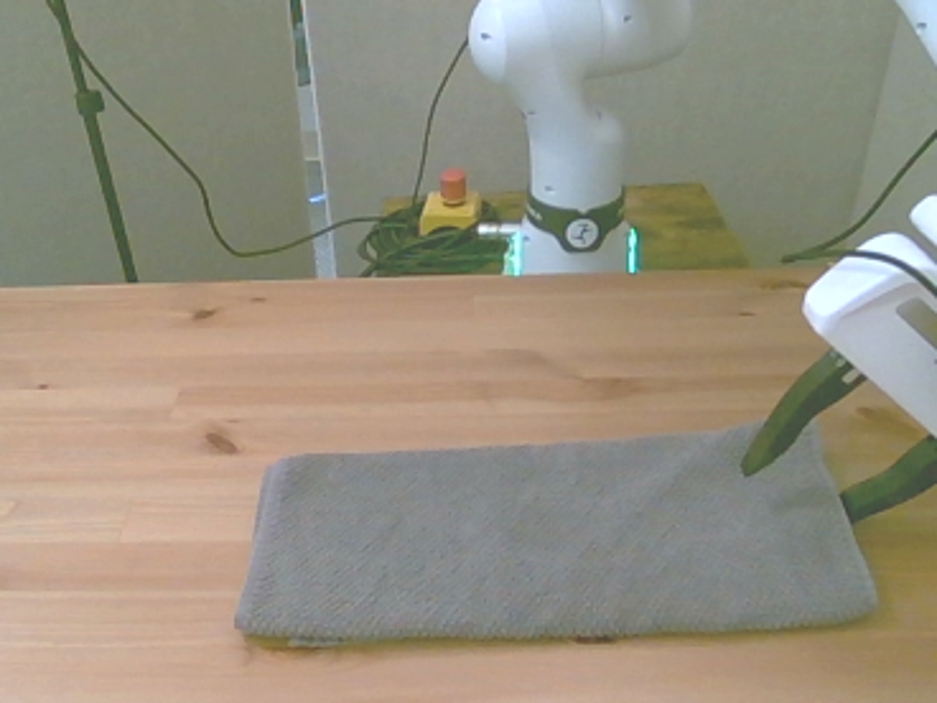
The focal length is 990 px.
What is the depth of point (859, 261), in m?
0.584
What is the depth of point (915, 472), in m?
0.641
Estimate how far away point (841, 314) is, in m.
0.579
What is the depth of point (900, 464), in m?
0.655
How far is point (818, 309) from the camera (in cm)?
58.7
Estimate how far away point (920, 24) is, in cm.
70.6
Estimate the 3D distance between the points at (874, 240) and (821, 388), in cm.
9.4
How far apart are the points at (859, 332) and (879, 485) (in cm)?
13.2
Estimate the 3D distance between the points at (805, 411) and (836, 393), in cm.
2.1
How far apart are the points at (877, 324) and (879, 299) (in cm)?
1.7
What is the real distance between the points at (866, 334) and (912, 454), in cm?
11.7
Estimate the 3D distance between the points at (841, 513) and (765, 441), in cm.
9.0
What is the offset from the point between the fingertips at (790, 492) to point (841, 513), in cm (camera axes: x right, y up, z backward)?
3.7, -1.5, -0.8
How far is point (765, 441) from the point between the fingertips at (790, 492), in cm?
5.4
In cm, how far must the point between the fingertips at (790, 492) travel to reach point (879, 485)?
5.8
